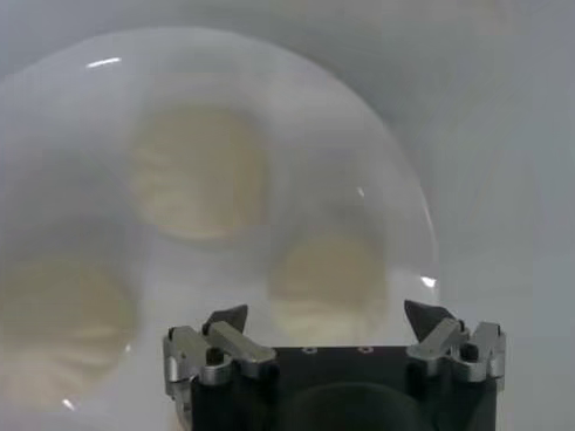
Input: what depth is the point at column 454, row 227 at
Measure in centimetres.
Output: 29.1cm.
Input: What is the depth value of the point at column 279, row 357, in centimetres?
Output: 15.6cm.
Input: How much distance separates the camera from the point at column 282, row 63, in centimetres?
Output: 24.0cm.
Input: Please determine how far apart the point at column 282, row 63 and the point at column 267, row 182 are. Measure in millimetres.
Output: 74mm.
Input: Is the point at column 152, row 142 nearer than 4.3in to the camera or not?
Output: No.
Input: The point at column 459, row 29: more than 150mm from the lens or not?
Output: Yes.
